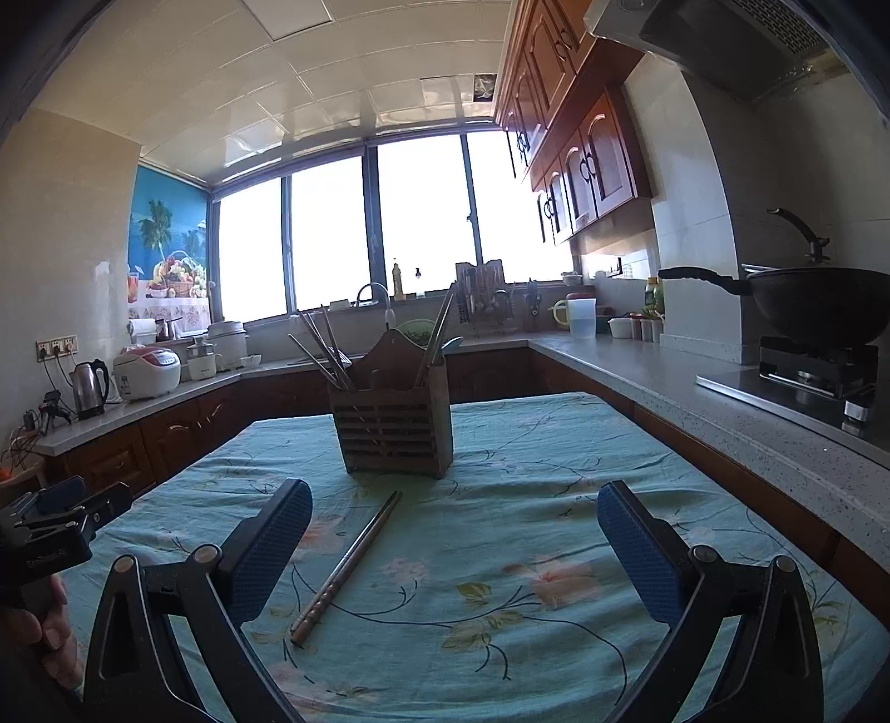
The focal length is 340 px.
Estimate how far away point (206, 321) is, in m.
1.967
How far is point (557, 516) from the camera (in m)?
0.292
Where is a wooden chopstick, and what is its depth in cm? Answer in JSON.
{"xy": [356, 550], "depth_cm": 26.8}
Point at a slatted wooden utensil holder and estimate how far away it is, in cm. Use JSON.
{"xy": [394, 425], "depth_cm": 41.0}
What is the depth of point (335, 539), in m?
0.292
